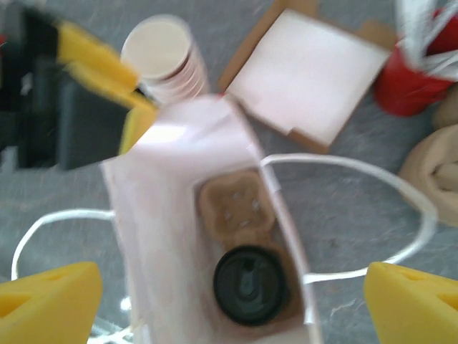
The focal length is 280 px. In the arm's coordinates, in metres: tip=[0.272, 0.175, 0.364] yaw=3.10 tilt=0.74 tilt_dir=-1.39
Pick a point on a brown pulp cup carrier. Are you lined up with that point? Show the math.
Brown pulp cup carrier: pixel (237, 213)
Where the gripper would land if it went straight down: (274, 254)
Gap right in the image ≈ -0.060 m
Gap up in the image ≈ 0.060 m
Image right, in the arm's axes = (cos(yaw), sin(yaw)) = (cos(3.10), sin(3.10)) = (-0.999, 0.042)
Image up, in the arm's axes = (-sin(yaw), cos(yaw)) = (-0.042, -0.999)
Move = gap right × image right + gap up × image up = -0.060 × (-0.999, 0.042) + 0.060 × (-0.042, -0.999) = (0.057, -0.062) m
Target = tip + move = (0.272, 0.175) + (0.057, -0.062) = (0.329, 0.113) m
Distance to move = √(0.057² + (-0.062)²) = 0.084 m
Lined up (within 0.02 m)? 0.084 ≥ 0.02, so no
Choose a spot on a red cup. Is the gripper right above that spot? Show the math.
Red cup: pixel (404, 91)
Where the gripper would land if it went straight down: (274, 254)
Gap right in the image ≈ 0.183 m
Gap up in the image ≈ 0.213 m
Image right, in the arm's axes = (cos(yaw), sin(yaw)) = (cos(3.10), sin(3.10)) = (-0.999, 0.042)
Image up, in the arm's axes = (-sin(yaw), cos(yaw)) = (-0.042, -0.999)
Move = gap right × image right + gap up × image up = 0.183 × (-0.999, 0.042) + 0.213 × (-0.042, -0.999) = (-0.192, -0.205) m
Target = tip + move = (0.272, 0.175) + (-0.192, -0.205) = (0.080, -0.030) m
Distance to move = √((-0.192)² + (-0.205)²) = 0.281 m
Lined up (within 0.02 m)? 0.281 ≥ 0.02, so no
